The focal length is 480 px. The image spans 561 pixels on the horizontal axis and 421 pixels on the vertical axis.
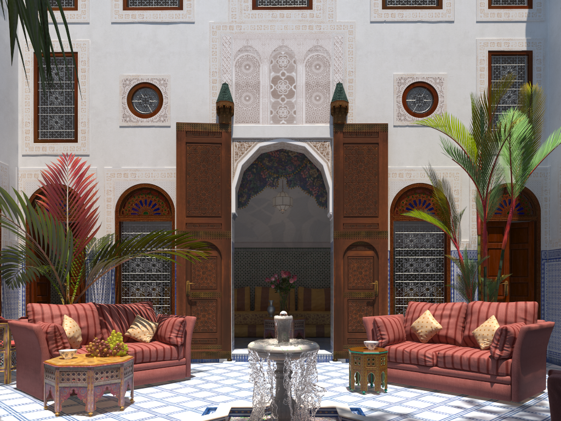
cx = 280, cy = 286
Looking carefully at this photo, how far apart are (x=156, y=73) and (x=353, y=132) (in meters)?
2.20

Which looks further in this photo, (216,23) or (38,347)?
(216,23)

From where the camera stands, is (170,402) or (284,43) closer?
(170,402)

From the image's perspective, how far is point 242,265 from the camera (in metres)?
7.44

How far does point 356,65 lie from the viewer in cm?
513

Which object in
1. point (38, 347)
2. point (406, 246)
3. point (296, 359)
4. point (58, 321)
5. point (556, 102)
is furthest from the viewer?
point (406, 246)

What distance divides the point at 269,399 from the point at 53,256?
2.49 meters

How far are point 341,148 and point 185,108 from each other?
67.6 inches

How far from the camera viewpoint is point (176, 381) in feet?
13.6

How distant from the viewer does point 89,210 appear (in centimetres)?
429

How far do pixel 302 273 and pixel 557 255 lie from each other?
11.6ft

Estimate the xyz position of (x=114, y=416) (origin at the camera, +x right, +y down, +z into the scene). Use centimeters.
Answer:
(-105, 82, 302)

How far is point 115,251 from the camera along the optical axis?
4337 mm

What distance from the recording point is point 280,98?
5127 millimetres

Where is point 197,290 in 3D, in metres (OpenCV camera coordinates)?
(-0.87, 0.04, 5.05)

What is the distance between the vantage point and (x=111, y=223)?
5137 mm

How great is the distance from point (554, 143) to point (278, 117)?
2.65 meters

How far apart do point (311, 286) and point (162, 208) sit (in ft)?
9.81

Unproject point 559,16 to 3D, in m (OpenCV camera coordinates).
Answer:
(2.85, -2.76, 4.90)

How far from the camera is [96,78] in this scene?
16.9ft

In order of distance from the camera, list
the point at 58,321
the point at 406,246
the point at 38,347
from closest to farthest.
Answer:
the point at 38,347, the point at 58,321, the point at 406,246

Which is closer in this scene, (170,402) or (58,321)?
(170,402)

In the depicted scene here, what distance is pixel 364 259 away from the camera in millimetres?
5072
